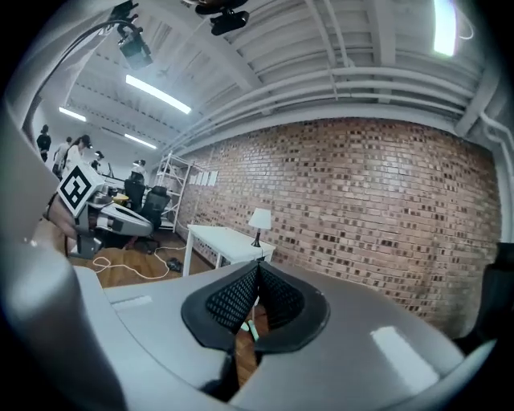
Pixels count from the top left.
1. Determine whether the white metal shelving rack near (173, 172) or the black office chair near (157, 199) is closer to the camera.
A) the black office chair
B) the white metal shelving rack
A
